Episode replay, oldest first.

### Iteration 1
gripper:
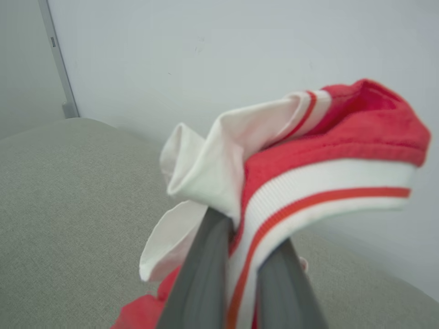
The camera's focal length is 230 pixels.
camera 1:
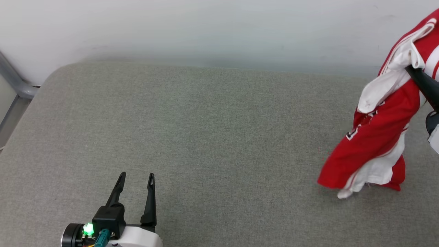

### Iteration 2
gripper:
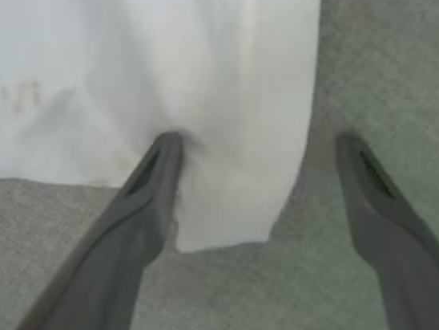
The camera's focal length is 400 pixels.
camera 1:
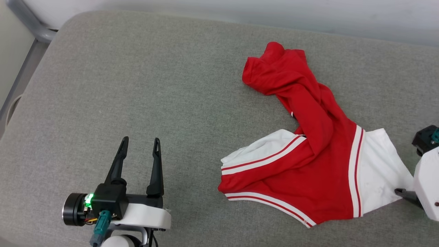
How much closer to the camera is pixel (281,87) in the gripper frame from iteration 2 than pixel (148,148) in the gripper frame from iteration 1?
56.1 centimetres

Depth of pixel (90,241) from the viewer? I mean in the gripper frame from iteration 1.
39.8 centimetres

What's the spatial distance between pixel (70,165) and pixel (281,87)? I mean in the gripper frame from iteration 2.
6.2 centimetres

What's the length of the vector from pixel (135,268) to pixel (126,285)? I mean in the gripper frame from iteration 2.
0.4 centimetres

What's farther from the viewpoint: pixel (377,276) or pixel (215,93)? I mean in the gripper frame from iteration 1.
pixel (215,93)

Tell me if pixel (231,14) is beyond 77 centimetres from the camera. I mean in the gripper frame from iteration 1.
no

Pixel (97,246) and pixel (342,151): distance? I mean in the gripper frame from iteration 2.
6.0 centimetres

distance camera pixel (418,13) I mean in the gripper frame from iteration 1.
32.8 centimetres

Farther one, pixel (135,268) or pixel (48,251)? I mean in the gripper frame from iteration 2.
pixel (48,251)

